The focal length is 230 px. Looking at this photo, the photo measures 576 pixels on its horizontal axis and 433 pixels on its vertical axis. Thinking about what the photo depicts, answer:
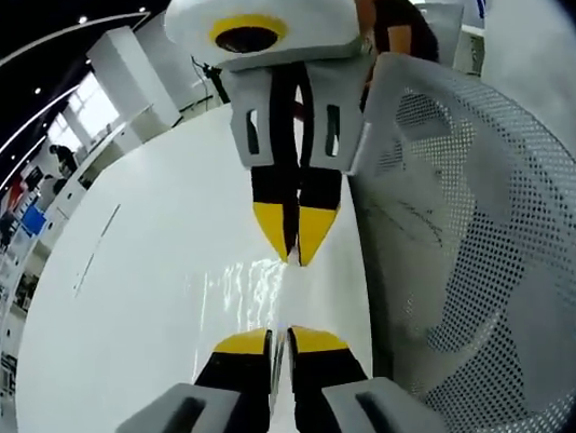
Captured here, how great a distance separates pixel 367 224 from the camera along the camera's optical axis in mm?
264

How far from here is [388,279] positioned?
20.8 centimetres

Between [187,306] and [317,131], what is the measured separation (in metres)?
0.243

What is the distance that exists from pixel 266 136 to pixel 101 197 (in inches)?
35.19

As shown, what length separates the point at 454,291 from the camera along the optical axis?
5.14 inches

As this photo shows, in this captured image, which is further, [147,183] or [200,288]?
[147,183]

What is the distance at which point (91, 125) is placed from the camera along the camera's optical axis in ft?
12.213

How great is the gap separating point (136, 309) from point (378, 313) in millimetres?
318

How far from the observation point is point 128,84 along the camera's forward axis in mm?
3012

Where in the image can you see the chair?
(485, 243)

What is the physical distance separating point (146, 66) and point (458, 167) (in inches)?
195.06

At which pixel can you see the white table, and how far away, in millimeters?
(140, 286), 287 millimeters

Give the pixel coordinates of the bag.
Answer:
(248, 286)

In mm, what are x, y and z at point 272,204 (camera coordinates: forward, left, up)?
(143, 10, 7)

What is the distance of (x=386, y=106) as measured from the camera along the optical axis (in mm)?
219

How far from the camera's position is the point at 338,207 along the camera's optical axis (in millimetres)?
131

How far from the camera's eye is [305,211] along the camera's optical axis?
135mm

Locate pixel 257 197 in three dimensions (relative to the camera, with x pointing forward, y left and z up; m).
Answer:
(0.145, 0.020, 0.012)

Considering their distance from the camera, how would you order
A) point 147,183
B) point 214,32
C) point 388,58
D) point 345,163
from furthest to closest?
1. point 147,183
2. point 388,58
3. point 345,163
4. point 214,32

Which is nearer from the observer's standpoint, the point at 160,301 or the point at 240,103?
the point at 240,103
